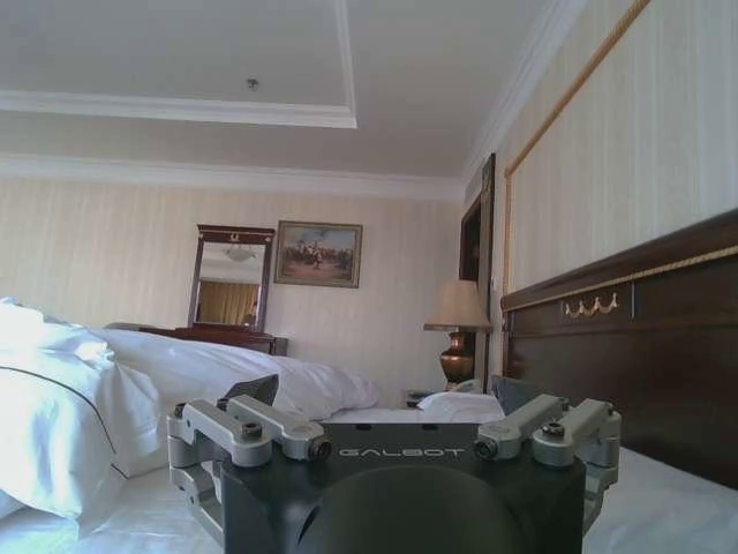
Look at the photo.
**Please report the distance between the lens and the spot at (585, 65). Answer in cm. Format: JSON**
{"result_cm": 167.6}

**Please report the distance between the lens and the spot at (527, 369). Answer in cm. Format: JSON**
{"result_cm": 200.4}

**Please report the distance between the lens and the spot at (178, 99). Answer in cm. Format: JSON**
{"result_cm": 335.9}

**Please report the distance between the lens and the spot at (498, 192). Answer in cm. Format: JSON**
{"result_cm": 294.5}

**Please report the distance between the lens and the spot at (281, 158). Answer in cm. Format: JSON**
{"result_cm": 403.0}

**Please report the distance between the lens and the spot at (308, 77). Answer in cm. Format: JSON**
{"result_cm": 297.7}

